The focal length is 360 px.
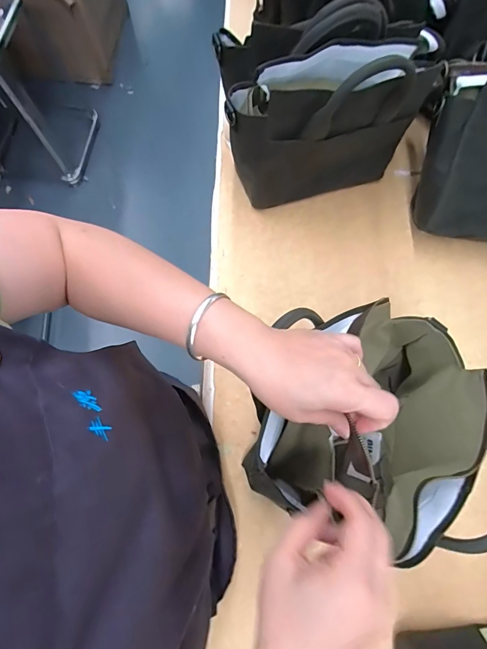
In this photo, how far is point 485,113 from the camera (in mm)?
473

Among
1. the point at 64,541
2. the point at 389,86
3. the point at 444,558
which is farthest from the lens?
the point at 444,558

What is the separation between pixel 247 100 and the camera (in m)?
0.468

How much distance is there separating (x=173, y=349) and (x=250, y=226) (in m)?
0.242

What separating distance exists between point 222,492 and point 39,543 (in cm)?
30.0

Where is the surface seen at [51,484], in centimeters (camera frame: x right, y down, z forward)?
(-9.6, 8.0, 17.9)

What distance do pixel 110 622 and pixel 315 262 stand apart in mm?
516

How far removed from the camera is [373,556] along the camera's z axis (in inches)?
9.03

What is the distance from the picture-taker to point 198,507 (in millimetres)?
322

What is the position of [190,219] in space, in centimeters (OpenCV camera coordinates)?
(-31.4, -62.3, 211.6)

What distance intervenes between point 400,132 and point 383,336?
0.334 meters

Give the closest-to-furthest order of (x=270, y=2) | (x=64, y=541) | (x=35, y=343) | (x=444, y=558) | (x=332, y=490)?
(x=64, y=541), (x=35, y=343), (x=332, y=490), (x=444, y=558), (x=270, y=2)

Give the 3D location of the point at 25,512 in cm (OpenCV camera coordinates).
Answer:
(-9.8, 8.5, 16.1)

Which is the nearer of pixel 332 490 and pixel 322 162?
pixel 332 490

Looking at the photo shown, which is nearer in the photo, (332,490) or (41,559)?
(41,559)

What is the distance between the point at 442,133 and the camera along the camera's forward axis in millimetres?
496

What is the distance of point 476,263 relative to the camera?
1.957 feet

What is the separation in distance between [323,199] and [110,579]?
0.585m

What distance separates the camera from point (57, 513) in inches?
6.95

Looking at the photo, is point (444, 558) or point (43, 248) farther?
point (444, 558)

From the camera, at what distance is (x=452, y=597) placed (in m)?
0.460

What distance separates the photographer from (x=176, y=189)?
7.177ft
